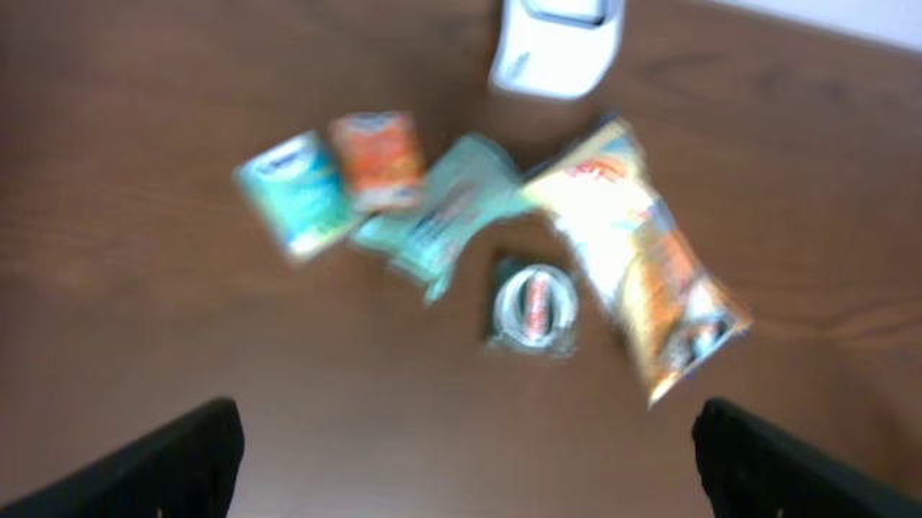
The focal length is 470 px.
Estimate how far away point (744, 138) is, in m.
0.45
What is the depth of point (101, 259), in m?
0.30
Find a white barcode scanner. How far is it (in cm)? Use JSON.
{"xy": [562, 33], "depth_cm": 35.2}
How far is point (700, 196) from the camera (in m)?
0.42
